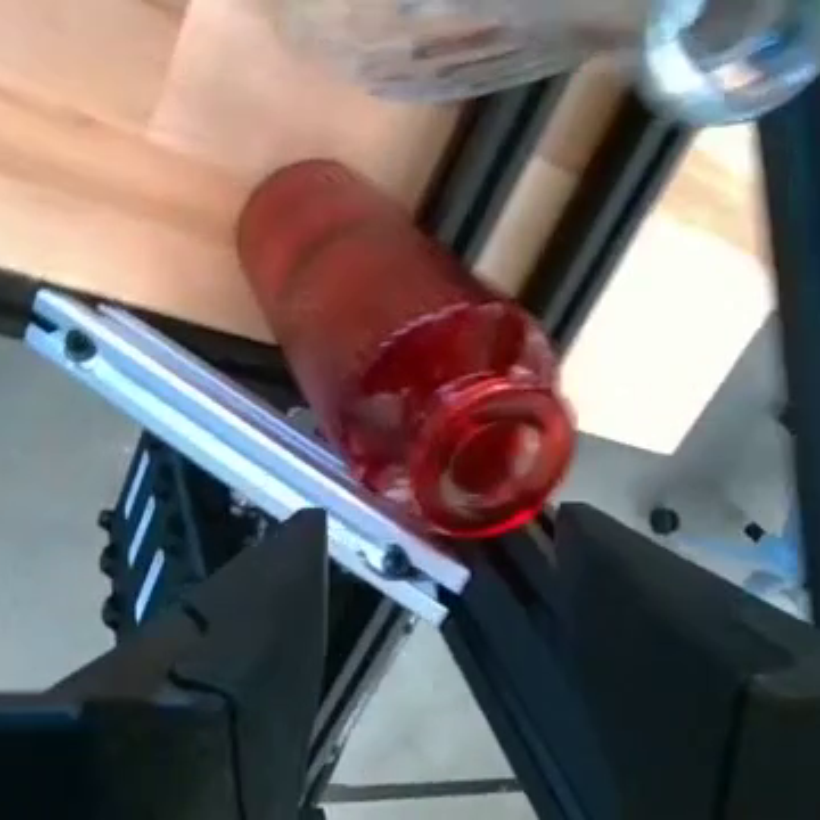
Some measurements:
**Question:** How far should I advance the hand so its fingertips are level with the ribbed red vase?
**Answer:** 0.043 meters

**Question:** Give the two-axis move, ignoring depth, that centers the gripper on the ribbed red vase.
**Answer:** left by 0.001 meters / up by 0.013 meters

